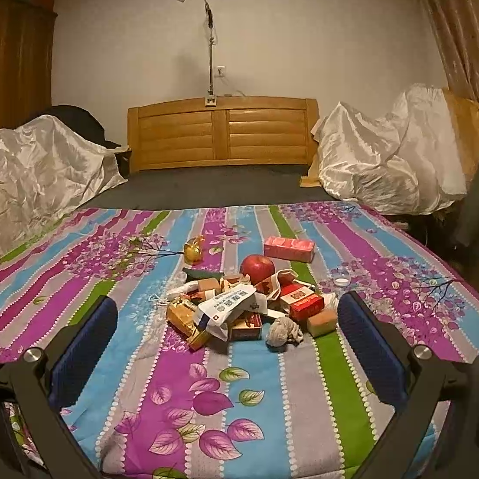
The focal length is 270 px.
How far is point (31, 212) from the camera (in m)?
1.173
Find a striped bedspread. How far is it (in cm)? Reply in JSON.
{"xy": [269, 392], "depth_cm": 30.9}
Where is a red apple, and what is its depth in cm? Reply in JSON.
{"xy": [258, 268], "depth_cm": 56.6}
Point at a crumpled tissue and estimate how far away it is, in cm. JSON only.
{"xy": [282, 331], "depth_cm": 38.6}
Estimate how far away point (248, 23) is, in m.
1.686
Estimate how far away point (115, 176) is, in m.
1.712
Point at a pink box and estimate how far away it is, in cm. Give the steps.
Position in the image: (289, 249)
Opposite edges: (263, 246), (314, 252)
Span in the image = √((314 − 263)² + (252 − 246)²) = 51 px
Real span ≈ 14.1 cm
Depth = focal length × real span / span in the image = 270 × 14.1 / 51 = 74.6 cm
